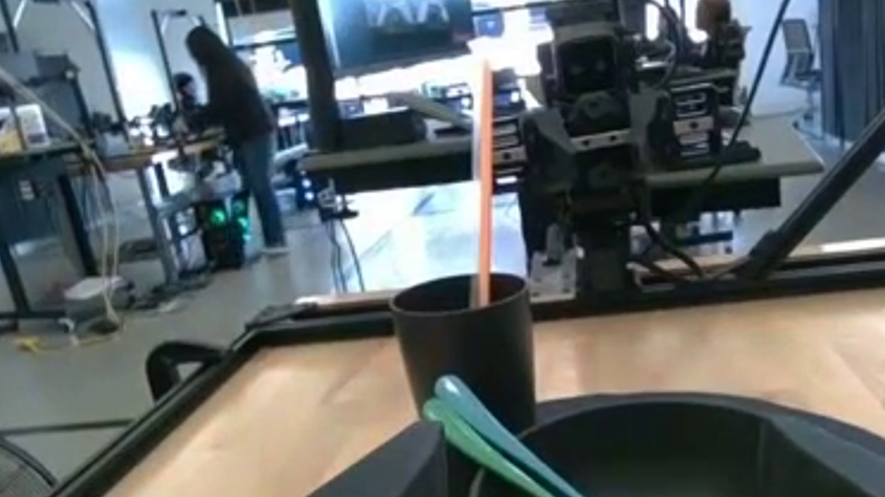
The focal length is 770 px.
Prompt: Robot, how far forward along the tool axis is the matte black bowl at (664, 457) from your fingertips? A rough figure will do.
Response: 9 inches

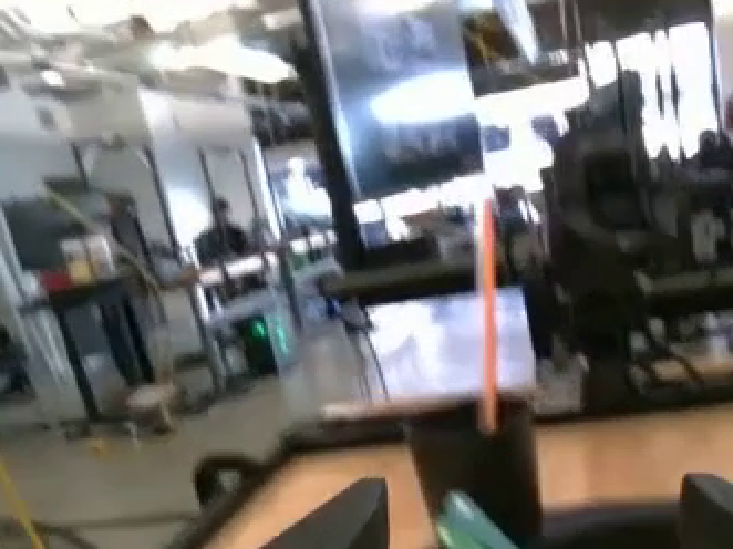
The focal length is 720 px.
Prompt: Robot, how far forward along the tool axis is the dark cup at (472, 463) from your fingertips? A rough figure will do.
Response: 12 inches

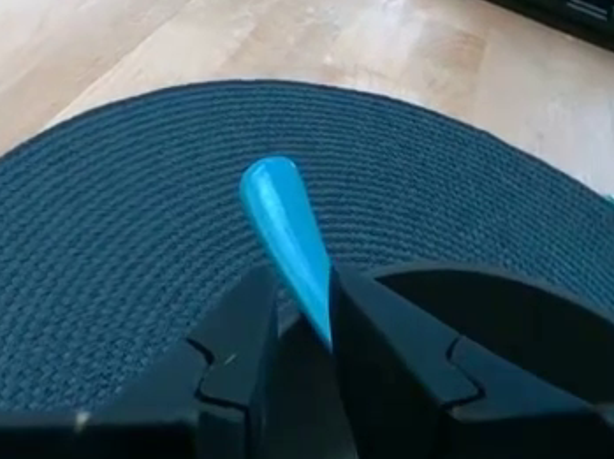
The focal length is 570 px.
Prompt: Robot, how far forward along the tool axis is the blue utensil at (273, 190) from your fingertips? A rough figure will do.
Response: 1 inch

